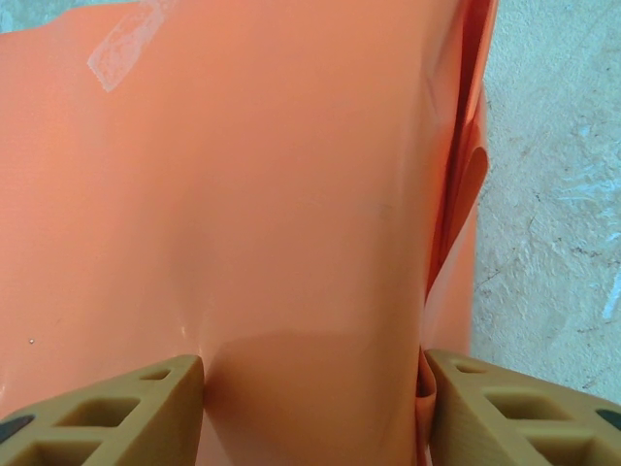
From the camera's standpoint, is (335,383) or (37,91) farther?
(37,91)

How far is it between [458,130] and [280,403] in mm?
76

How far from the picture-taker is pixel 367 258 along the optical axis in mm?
79

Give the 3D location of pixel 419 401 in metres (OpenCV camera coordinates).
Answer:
(0.023, 0.035, 0.077)

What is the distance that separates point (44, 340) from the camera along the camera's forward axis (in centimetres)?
12.1

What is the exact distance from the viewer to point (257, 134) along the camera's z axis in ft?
0.309

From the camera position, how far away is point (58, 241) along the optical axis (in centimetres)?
12.2

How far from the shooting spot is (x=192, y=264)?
9.9 cm

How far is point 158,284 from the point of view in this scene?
105 mm

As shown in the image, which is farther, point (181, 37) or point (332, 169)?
point (181, 37)

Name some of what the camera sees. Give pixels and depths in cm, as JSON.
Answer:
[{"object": "paper", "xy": [291, 215], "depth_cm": 8.8}]

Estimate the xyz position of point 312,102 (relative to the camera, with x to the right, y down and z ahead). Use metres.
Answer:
(0.001, -0.030, 0.089)

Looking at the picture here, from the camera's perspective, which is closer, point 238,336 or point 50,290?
point 238,336

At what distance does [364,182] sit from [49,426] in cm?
7.3

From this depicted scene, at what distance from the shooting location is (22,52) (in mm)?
134

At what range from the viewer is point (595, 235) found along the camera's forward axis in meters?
0.116

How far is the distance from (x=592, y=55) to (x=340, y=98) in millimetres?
95
